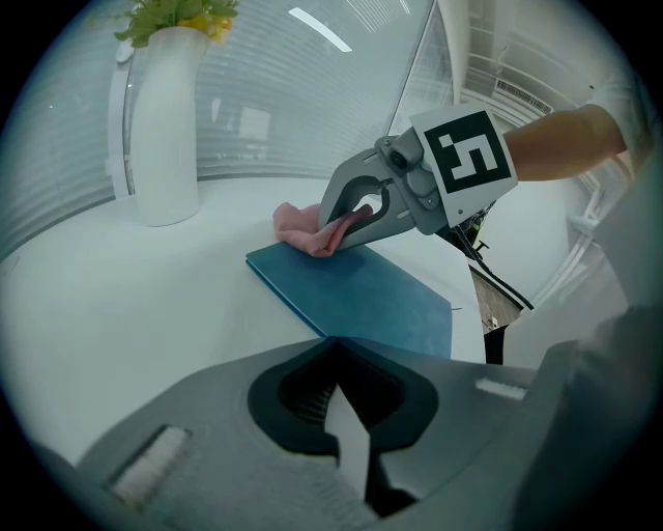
How far off is the surface at x=204, y=239 from the notebook at x=352, y=295? about 19.2cm
Estimate depth: the notebook at x=352, y=295. about 16.0cm
So how far away from us is the surface at x=227, y=186 in this picture? about 30.8cm
The surface at x=232, y=136 and the surface at x=240, y=188: distance? about 15.3cm
From this vantage point, how far off is the surface at x=204, y=239? about 16.3cm
Am I right that the surface at x=386, y=325 is closer to the camera than the surface at x=240, y=188, or not? Yes or no? yes
Am I right that the surface at x=258, y=135 is closer to the camera than the surface at x=232, y=136, or not? Yes or no? no
Depth to the surface at x=205, y=222, please. about 18.7cm
